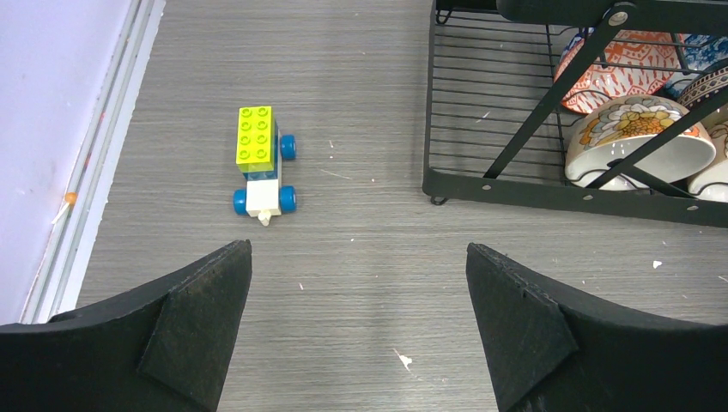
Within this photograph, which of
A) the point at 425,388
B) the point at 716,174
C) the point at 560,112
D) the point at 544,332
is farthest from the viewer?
the point at 560,112

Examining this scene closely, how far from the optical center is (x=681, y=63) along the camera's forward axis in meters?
0.381

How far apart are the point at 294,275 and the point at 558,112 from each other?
0.361 metres

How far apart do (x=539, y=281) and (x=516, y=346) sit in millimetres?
19

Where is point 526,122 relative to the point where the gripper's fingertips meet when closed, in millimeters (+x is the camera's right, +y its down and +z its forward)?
(119, -79, 115)

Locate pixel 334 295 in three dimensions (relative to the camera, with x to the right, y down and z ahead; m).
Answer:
(-0.029, 0.086, 0.365)

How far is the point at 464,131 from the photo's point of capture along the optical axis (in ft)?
1.435

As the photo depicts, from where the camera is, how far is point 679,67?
1.257 ft

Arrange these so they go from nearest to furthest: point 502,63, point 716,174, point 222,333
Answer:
point 222,333
point 716,174
point 502,63

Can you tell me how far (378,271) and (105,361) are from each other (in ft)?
1.040

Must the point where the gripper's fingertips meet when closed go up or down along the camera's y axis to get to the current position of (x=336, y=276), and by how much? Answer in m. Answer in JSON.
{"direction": "down", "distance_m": 0.051}

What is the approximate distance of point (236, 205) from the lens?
1.235 feet

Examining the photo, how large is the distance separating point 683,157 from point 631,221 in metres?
0.092

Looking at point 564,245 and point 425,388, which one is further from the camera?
point 564,245

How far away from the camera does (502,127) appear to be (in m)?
0.439

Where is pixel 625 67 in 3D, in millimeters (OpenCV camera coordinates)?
(295, -159, 414)

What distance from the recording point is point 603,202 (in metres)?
0.353

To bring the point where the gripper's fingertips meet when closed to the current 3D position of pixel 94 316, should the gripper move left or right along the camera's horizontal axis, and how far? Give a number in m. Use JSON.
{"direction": "left", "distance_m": 0.052}

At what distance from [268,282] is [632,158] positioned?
33.7 cm

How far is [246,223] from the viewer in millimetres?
393

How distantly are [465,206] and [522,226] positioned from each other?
63 mm

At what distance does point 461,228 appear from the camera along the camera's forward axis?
39.3 centimetres

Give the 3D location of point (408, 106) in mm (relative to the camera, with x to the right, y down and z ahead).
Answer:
(54, -124, 453)

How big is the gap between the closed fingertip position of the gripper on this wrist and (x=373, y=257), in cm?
23.4

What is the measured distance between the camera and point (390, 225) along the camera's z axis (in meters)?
0.394

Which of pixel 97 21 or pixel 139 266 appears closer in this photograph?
pixel 139 266

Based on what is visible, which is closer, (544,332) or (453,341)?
(544,332)
